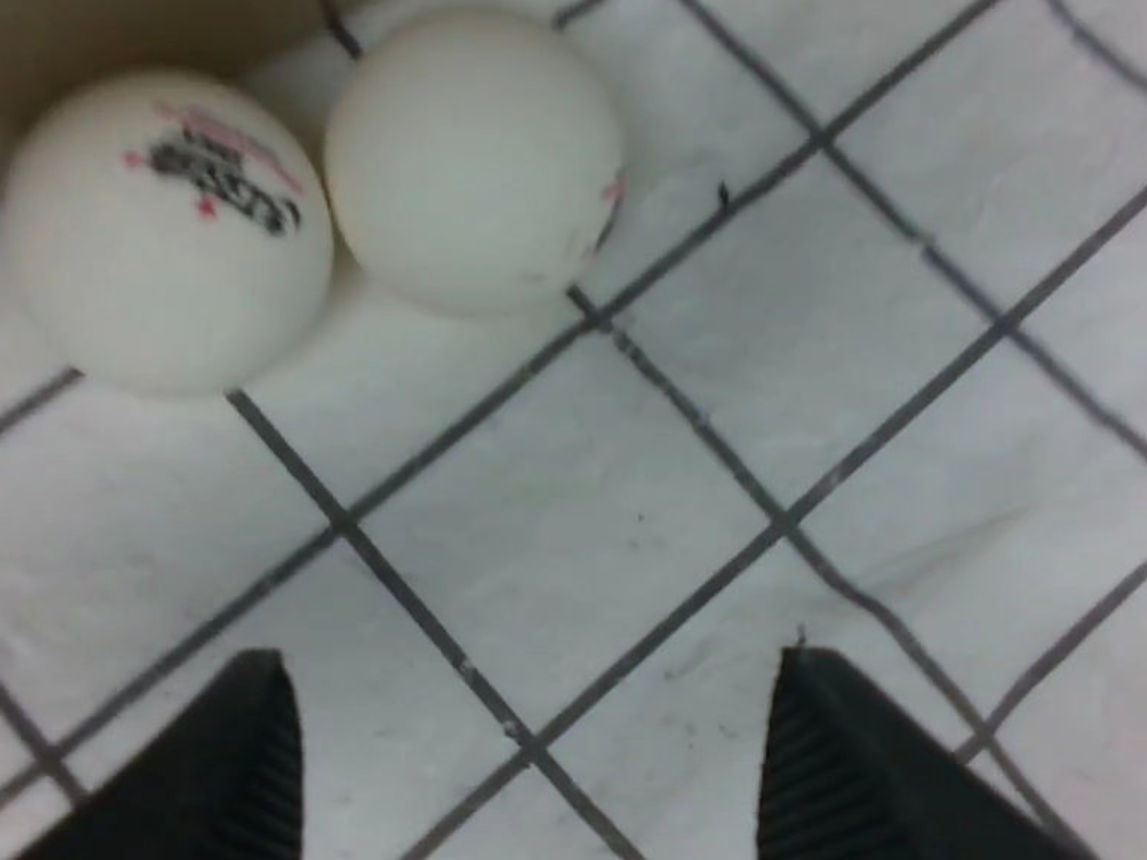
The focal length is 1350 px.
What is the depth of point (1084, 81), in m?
0.221
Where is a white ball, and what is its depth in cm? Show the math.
Position in the image: (171, 237)
Opposite edges: (73, 97), (265, 365)
Span in the image = √((265 - 73)² + (365 - 97)²) = 330 px
True span ≈ 3.8 cm
Depth = focal length × true span / span in the image = 1350 × 3.8 / 330 = 15.5 cm
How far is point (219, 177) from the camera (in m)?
0.154
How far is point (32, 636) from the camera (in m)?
0.175
